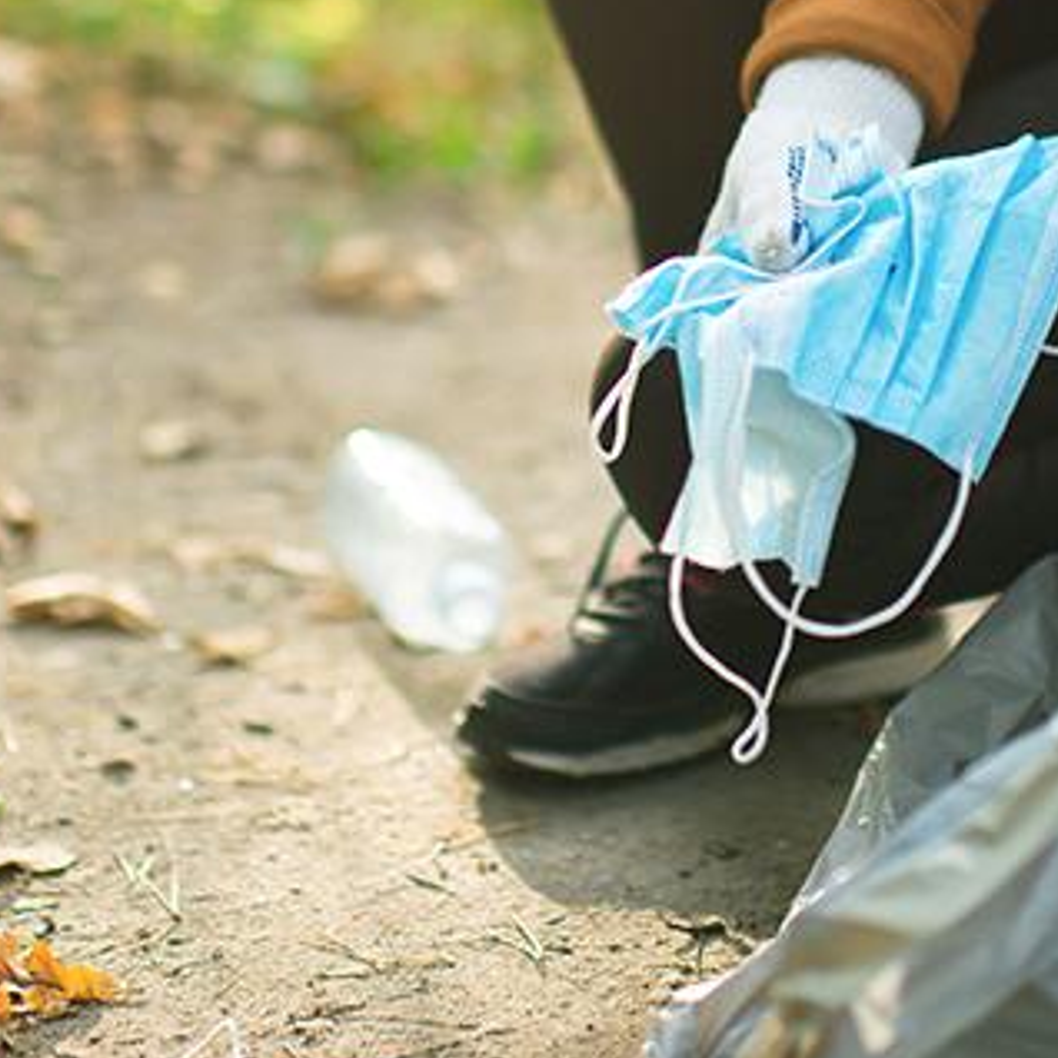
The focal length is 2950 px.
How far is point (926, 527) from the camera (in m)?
1.127
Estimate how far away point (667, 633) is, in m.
1.215
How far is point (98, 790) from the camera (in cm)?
122.1
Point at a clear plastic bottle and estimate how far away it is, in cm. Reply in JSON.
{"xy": [417, 543], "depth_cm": 144.5}
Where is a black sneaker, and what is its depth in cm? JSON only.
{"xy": [660, 680], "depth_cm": 121.3}
